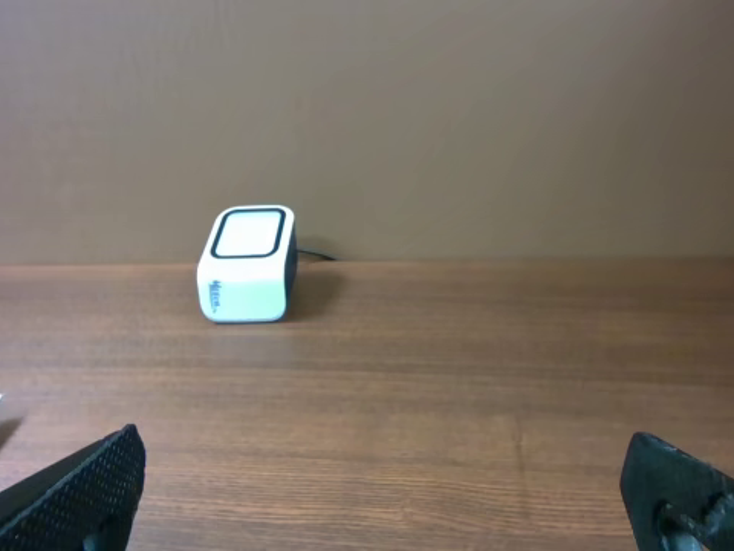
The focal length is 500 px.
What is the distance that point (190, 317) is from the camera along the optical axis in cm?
53.3

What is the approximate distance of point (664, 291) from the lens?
1.703 feet

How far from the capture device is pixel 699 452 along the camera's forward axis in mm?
322

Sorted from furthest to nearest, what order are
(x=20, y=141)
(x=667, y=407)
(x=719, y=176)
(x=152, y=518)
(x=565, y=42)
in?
1. (x=20, y=141)
2. (x=719, y=176)
3. (x=565, y=42)
4. (x=667, y=407)
5. (x=152, y=518)

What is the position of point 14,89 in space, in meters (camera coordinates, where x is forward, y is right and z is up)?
(0.591, -0.414, 0.219)

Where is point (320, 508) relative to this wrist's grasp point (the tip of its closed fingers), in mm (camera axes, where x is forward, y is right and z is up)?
(210, -31, -108)

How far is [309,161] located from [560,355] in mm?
353

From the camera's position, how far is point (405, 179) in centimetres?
58.8

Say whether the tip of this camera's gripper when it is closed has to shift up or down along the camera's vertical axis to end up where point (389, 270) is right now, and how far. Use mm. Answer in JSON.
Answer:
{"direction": "up", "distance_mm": 41}

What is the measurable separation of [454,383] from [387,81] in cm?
33.3

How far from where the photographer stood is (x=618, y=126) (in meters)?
0.534

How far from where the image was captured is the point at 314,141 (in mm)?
580

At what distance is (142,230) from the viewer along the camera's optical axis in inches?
25.87

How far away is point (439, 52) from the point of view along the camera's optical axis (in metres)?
0.522

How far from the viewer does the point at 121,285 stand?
0.616m

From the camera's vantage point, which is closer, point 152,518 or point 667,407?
point 152,518

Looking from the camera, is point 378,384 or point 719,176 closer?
point 378,384

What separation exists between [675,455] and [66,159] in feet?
2.335

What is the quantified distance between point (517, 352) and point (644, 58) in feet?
1.111

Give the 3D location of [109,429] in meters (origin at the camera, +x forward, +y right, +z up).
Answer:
(0.381, -0.195, -0.117)

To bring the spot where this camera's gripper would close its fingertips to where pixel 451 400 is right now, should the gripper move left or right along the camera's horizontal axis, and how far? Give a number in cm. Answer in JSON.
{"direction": "right", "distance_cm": 6.4}

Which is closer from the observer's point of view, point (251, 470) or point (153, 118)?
point (251, 470)

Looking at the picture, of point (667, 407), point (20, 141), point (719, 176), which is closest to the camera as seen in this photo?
point (667, 407)

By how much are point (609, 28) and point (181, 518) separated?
57.0 cm

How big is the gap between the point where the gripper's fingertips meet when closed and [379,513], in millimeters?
230

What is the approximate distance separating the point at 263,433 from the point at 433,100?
1.269 ft

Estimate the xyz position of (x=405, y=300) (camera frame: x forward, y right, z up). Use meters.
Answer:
(0.535, 0.043, -0.027)
